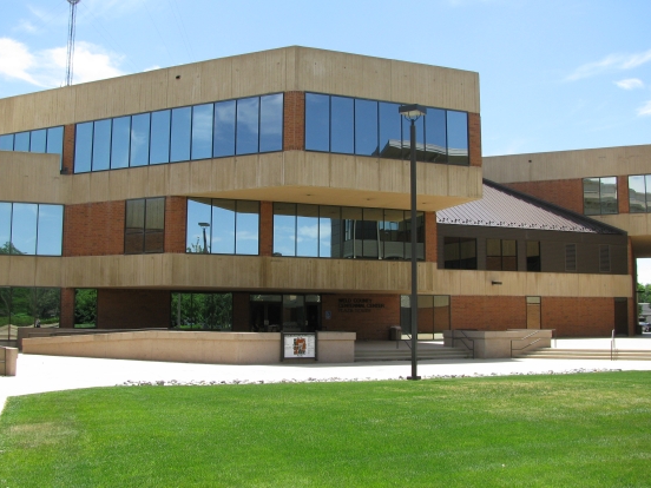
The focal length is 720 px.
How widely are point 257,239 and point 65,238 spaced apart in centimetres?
903

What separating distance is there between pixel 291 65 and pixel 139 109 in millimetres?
7292

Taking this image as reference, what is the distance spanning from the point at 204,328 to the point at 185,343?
272 inches

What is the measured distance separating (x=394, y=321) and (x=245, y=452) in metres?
26.9

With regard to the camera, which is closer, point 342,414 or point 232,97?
point 342,414

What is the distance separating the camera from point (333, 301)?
3453cm

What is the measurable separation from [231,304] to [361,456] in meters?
23.8

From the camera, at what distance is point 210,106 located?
29035 millimetres

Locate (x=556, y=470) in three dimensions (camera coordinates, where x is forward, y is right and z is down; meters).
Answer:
(8.19, 2.62, 2.58)

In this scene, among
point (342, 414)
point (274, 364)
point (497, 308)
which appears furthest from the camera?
point (497, 308)

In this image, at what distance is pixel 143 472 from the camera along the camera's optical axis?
8.14 metres

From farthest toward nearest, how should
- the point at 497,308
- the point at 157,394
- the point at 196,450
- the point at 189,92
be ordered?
the point at 497,308, the point at 189,92, the point at 157,394, the point at 196,450

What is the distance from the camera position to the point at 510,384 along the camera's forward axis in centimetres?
1650

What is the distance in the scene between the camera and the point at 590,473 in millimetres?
8074

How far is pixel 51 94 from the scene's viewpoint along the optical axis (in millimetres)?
32958

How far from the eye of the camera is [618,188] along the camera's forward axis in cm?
4742

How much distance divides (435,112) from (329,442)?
22.2 m

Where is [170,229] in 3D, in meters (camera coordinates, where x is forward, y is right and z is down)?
(29.01, -6.24, -0.59)

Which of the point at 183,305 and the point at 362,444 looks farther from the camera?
the point at 183,305

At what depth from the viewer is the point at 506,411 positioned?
12089mm

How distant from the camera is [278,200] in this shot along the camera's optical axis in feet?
98.6

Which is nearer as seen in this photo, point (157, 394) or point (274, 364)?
point (157, 394)

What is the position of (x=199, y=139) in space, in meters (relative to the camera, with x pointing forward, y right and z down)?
(28.99, -5.05, -4.20)
